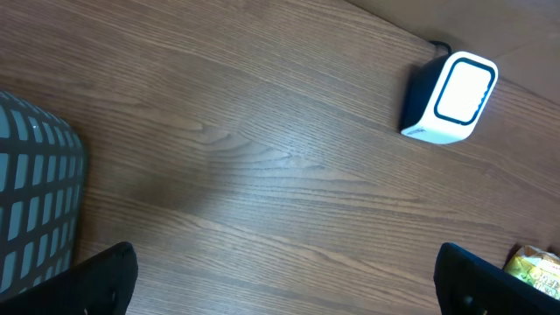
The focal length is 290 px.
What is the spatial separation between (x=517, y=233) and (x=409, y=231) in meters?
0.229

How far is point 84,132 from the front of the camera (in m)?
0.354

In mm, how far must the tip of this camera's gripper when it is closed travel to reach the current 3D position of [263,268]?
337

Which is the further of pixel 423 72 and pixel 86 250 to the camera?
pixel 423 72

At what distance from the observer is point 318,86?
0.425 metres

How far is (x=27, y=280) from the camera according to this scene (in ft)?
0.789

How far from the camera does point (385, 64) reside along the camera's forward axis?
0.450m

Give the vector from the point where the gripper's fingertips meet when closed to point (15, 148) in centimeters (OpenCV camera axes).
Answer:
(-19.0, -4.1, 10.6)

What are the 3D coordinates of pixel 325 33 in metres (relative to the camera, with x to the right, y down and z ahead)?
(0.066, -0.189, 0.427)

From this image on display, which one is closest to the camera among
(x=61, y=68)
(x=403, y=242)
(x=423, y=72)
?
(x=61, y=68)

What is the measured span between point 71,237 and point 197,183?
6.12 inches

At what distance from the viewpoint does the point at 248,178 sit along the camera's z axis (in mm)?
402

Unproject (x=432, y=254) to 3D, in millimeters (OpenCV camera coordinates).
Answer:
(253, 160, 472)

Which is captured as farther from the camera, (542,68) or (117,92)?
(542,68)

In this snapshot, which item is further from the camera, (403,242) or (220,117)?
(403,242)

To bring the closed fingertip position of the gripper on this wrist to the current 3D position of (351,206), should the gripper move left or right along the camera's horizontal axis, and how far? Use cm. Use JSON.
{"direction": "right", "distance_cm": 10.8}

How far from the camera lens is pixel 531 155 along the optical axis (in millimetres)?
520

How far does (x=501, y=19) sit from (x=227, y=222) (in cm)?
46.9

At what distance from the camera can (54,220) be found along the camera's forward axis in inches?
10.98

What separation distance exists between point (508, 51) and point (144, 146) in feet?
1.832

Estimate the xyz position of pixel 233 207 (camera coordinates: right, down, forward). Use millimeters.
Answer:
(-68, 68, 397)

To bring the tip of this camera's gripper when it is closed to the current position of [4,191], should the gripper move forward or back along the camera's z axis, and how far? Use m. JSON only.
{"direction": "forward", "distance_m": 0.099}

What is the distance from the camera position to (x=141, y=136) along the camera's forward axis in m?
0.370

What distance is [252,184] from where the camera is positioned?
403mm

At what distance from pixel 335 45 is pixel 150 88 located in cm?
27.4

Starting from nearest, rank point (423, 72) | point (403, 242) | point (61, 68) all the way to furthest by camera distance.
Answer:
1. point (61, 68)
2. point (423, 72)
3. point (403, 242)

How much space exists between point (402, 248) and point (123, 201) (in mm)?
422
